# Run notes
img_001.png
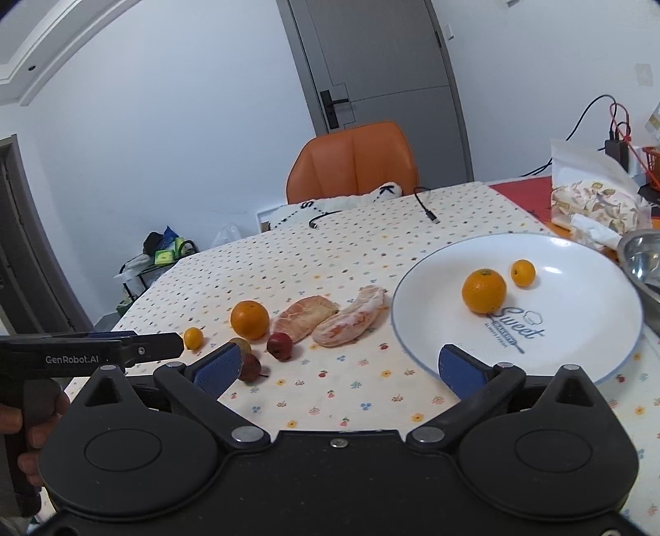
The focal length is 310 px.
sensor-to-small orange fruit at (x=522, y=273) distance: 24.4 cm
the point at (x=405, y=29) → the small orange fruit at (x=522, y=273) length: 180.3 cm
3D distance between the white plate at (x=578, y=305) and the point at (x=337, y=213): 50.1 cm
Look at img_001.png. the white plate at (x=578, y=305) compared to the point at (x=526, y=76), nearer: the white plate at (x=578, y=305)
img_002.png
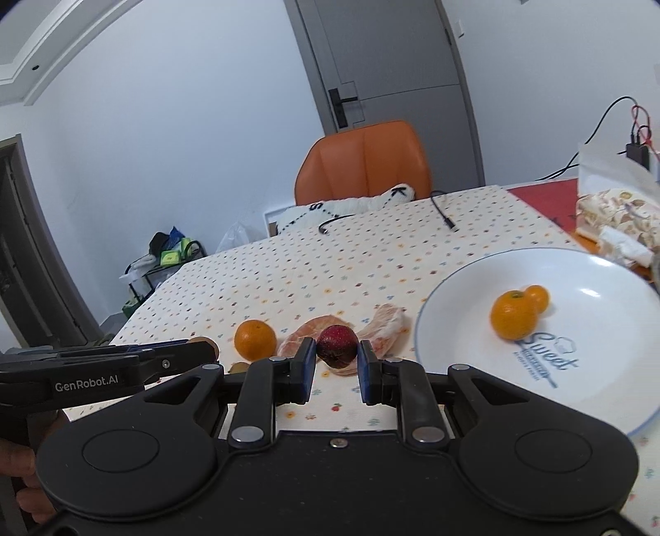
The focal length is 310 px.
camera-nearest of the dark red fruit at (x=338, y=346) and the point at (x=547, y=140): the dark red fruit at (x=338, y=346)
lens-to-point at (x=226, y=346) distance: 32.4 cm
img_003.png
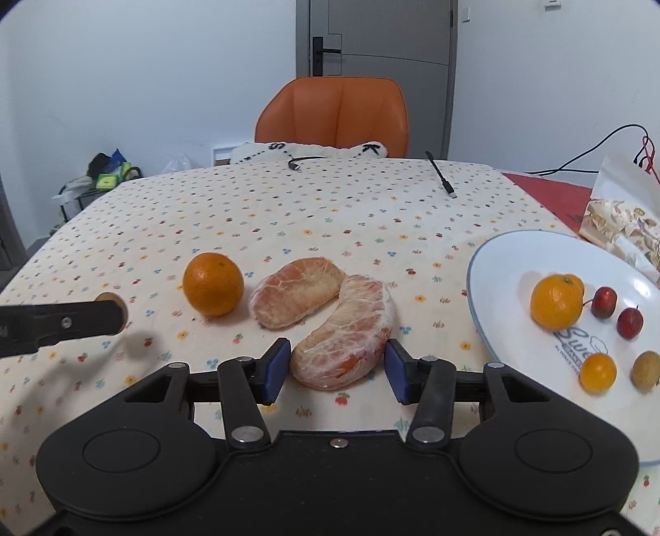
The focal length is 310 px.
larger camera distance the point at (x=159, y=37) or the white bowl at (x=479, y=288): the point at (x=159, y=37)
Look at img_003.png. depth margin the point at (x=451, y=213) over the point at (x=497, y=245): 13.0 cm
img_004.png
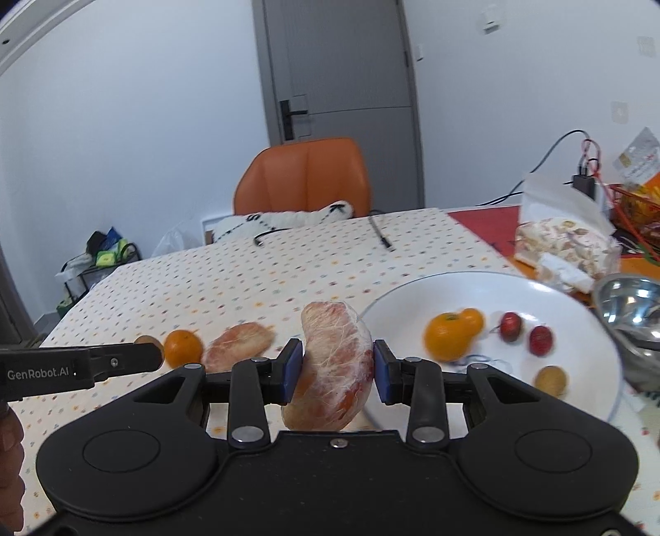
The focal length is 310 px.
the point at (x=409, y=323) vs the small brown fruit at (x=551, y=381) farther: the point at (x=409, y=323)
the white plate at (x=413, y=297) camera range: 27.0 cm
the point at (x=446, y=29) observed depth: 103.2 cm
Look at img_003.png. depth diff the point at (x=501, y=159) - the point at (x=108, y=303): 101.7 cm
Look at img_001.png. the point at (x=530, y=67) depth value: 77.0 cm
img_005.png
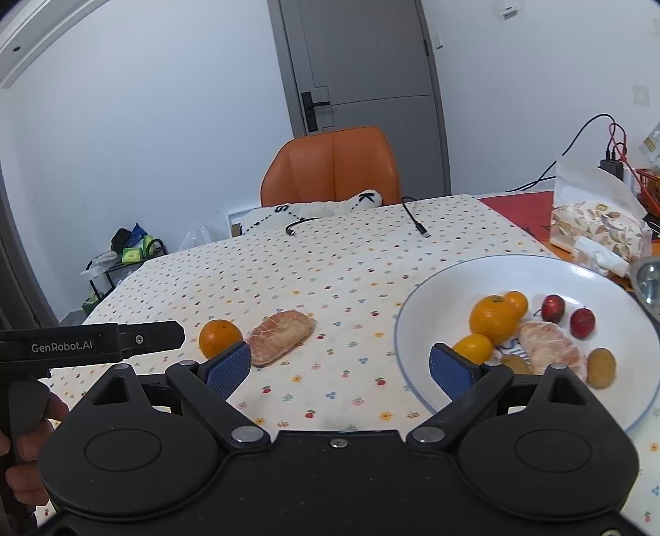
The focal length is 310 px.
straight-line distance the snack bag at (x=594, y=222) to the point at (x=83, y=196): 253.7 cm
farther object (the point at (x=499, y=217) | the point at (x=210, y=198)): the point at (x=210, y=198)
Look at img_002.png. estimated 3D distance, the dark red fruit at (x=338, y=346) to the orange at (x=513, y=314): 14.6 cm
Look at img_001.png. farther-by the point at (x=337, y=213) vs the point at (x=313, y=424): 43.5 cm
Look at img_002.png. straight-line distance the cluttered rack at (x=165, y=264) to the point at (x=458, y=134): 197.4 cm
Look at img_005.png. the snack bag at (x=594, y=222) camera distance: 26.8 cm
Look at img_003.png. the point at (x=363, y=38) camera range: 127.9 cm
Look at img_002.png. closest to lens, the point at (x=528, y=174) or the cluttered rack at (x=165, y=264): the point at (x=528, y=174)
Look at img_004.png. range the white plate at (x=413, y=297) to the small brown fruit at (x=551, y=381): 14.2 cm
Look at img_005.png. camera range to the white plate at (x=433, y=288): 24.9 cm
